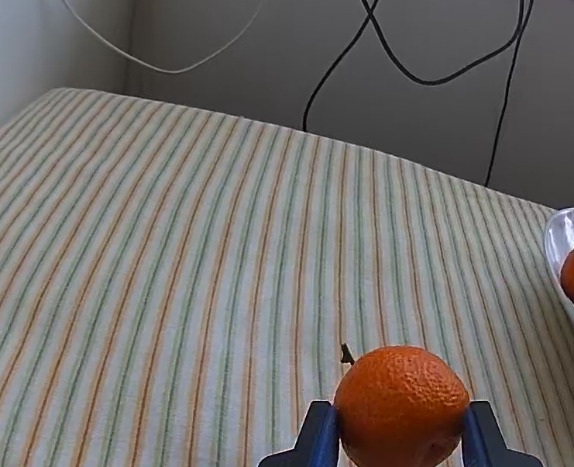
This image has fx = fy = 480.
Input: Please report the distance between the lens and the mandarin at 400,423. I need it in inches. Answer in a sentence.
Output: The range from the camera to the mandarin at 400,423 is 3.9 inches.
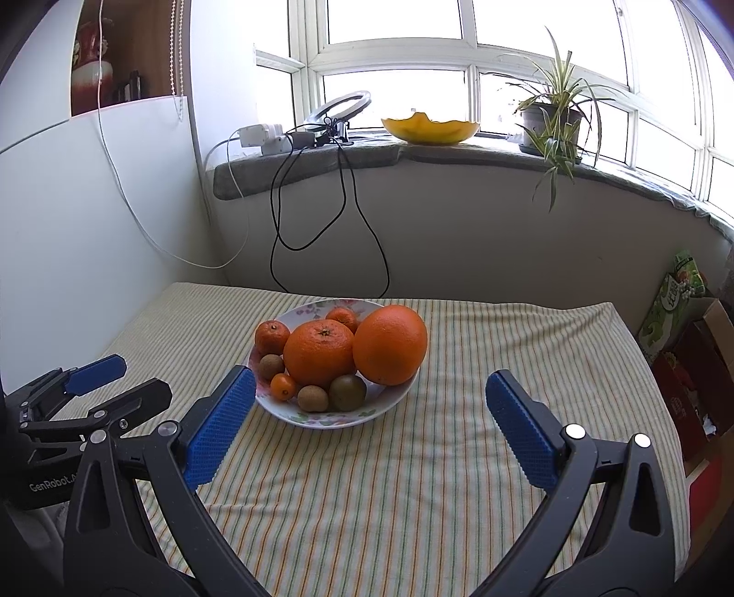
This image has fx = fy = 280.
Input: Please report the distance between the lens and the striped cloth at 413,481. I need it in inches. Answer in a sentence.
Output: The range from the camera to the striped cloth at 413,481 is 7.2 inches.
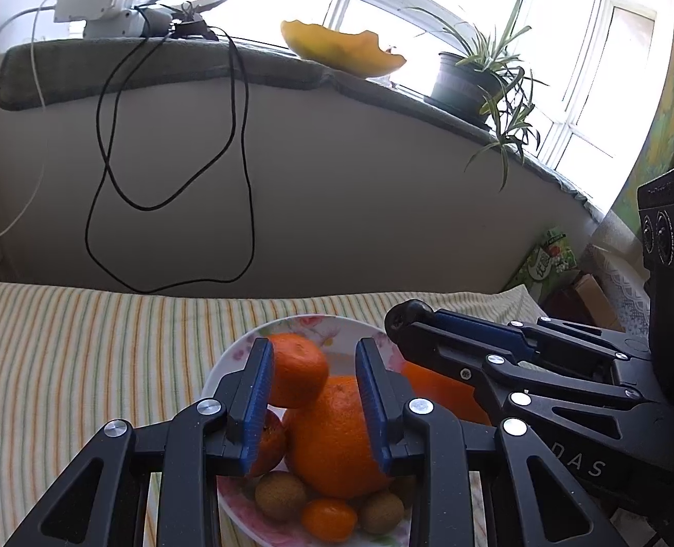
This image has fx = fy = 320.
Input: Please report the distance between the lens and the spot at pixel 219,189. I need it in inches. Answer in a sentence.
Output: The range from the camera to the spot at pixel 219,189 is 14.5 inches.
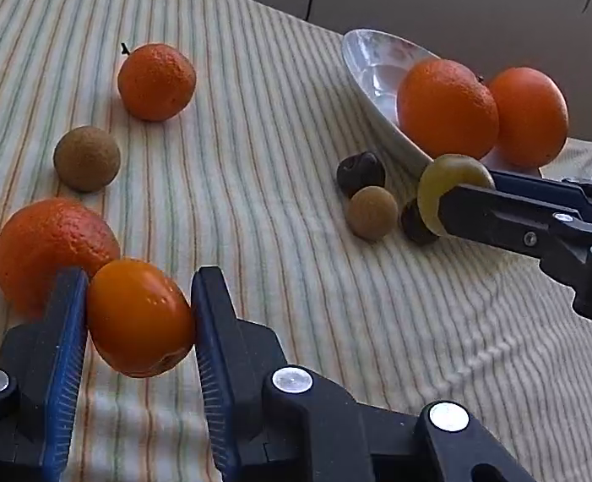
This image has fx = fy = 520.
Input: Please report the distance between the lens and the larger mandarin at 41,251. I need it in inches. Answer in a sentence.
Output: The range from the camera to the larger mandarin at 41,251 is 5.0 inches.
